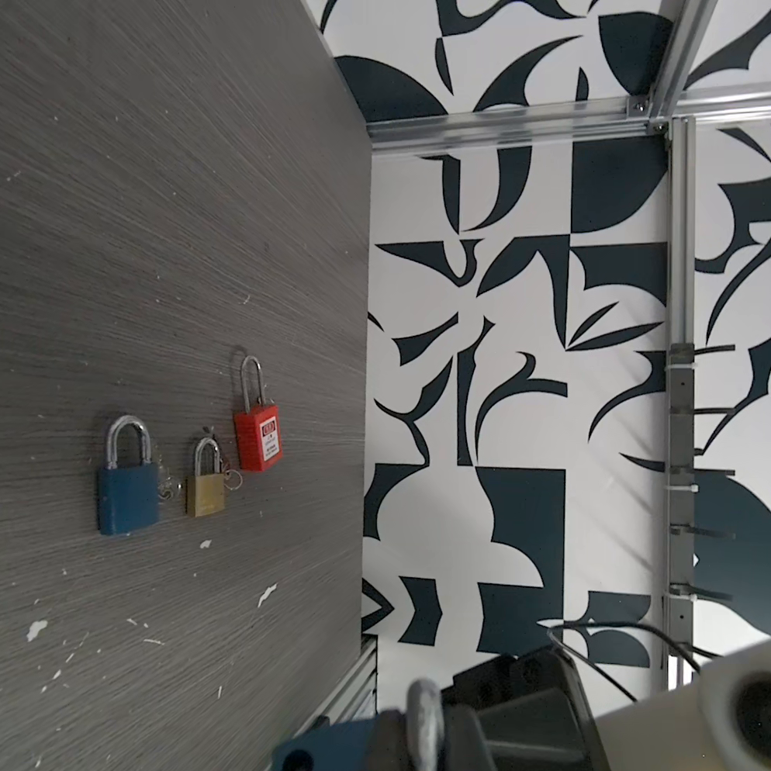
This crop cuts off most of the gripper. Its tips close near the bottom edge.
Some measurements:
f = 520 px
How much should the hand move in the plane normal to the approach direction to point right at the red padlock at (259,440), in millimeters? Left 127 mm and down 100 mm
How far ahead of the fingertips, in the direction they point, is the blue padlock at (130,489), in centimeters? Approximately 19.8 cm
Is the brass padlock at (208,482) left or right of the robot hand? Left
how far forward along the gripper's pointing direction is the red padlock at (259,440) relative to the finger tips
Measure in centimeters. Approximately 32.4 cm
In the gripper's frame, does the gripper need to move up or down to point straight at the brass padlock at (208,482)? Down
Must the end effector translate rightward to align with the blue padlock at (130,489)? Nope
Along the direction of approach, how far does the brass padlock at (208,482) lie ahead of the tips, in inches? Approximately 10.5 in
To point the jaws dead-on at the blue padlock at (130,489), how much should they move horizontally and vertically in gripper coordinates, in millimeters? Left 164 mm and down 68 mm
